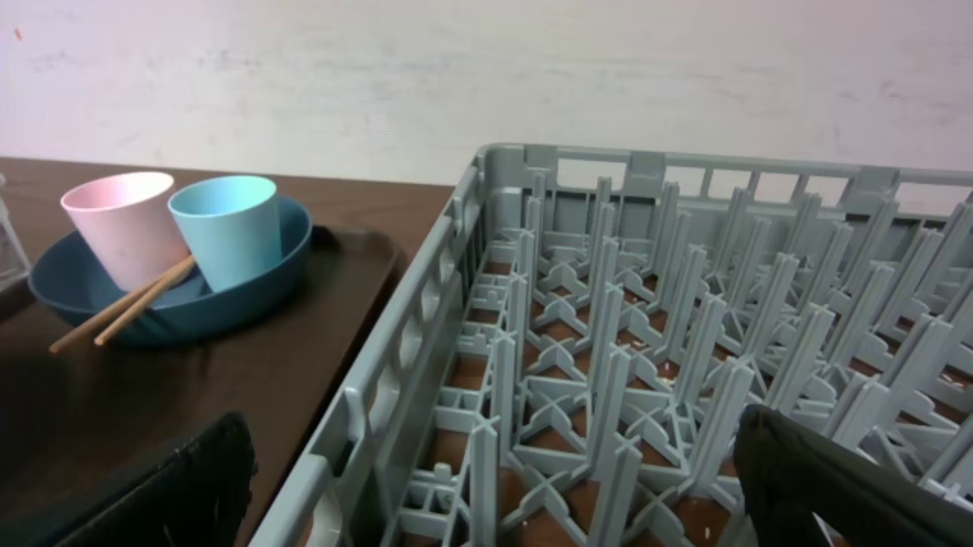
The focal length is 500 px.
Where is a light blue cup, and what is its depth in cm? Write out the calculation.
Position in the image: (237, 195)
Opposite edges: (190, 247), (277, 203)
Apparent size = √((277 − 190)² + (247 − 203)²) = 97 px
Actual size ≈ 7.0 cm
Depth = focal length × actual size / apparent size = 500 × 7.0 / 97 = 36.1 cm
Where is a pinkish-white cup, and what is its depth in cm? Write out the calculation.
Position in the image: (116, 207)
Opposite edges: (92, 248), (171, 195)
Apparent size = √((171 − 92)² + (248 − 195)²) = 95 px
Actual size ≈ 7.2 cm
Depth = focal length × actual size / apparent size = 500 × 7.2 / 95 = 37.9 cm
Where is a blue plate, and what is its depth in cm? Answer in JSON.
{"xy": [193, 312], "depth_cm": 33.3}
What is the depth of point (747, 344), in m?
0.335
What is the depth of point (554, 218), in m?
0.487
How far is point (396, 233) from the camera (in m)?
0.517
